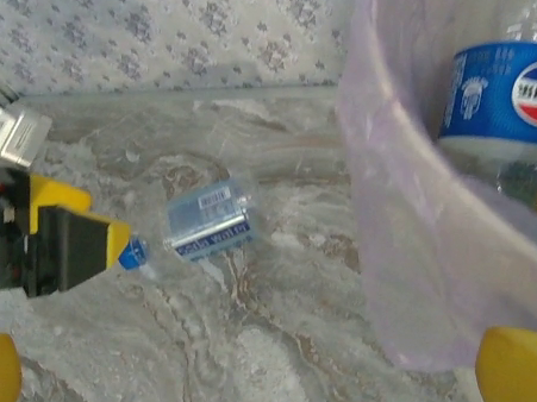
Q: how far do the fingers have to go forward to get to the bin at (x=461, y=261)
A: The bin at (x=461, y=261): 0.9 in.
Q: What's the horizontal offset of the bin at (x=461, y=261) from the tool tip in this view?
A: From here, 2.0 in to the right.
